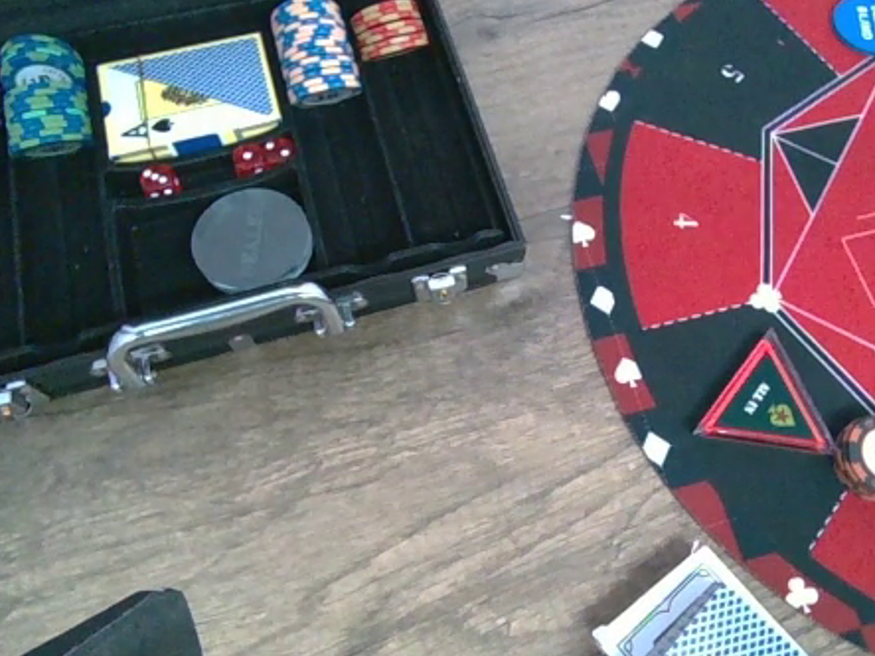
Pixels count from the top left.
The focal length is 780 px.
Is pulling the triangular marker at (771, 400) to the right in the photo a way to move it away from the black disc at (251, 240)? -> yes
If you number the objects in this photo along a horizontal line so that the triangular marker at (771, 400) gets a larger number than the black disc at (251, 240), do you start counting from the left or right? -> left
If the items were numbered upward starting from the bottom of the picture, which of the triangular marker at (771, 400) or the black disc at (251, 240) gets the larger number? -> the black disc
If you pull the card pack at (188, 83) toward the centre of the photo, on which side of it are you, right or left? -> right
